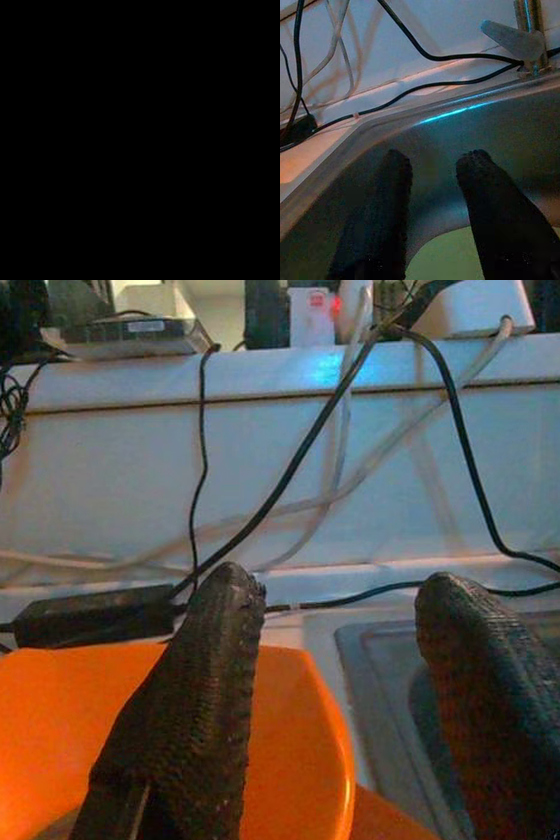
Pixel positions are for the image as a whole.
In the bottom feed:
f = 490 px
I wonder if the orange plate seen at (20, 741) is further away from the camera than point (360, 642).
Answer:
No
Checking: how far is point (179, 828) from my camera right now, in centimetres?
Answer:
About 5.6 centimetres
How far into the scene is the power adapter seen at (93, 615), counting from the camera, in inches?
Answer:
About 16.8 inches
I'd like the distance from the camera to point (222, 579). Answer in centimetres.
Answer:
About 9.1 centimetres
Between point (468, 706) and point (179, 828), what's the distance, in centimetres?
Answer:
About 4.3 centimetres
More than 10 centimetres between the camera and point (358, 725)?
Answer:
Yes
